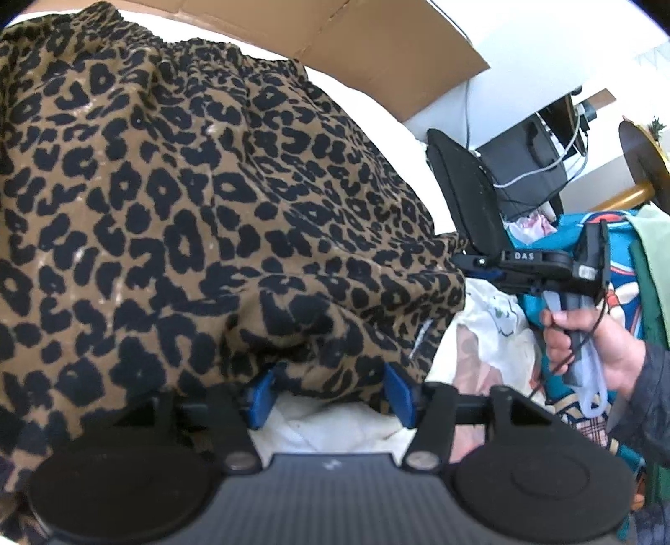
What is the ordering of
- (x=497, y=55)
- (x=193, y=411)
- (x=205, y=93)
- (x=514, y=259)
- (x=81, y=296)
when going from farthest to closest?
(x=497, y=55) → (x=514, y=259) → (x=205, y=93) → (x=81, y=296) → (x=193, y=411)

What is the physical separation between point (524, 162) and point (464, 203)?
525mm

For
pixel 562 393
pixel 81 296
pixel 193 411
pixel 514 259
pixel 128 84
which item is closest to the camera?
pixel 193 411

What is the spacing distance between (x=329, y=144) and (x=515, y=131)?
2.415 ft

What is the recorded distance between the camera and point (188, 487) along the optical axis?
0.046 meters

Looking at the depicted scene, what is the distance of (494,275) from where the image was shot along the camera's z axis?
1.019 ft

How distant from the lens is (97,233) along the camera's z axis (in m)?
0.119

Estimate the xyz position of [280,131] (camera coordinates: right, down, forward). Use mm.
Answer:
(-47, -145, 245)

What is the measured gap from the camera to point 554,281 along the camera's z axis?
26.5 centimetres

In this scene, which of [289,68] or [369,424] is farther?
[289,68]

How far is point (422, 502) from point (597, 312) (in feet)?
1.059

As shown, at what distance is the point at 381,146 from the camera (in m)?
0.387

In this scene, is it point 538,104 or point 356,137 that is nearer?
point 356,137

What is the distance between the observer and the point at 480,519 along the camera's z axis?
0.128ft

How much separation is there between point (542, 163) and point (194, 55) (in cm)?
98.0

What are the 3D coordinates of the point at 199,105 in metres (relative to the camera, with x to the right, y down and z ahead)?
(-0.098, -0.139, 0.179)

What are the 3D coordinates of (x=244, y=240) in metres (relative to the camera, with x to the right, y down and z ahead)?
(-0.052, -0.031, 0.173)

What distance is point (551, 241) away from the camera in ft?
1.627

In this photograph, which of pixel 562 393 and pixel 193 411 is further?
pixel 562 393

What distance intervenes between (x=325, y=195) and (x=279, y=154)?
2.16 inches

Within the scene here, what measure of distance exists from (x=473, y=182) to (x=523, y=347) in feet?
1.012

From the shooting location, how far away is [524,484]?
0.146ft

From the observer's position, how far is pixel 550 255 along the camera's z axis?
0.250 meters
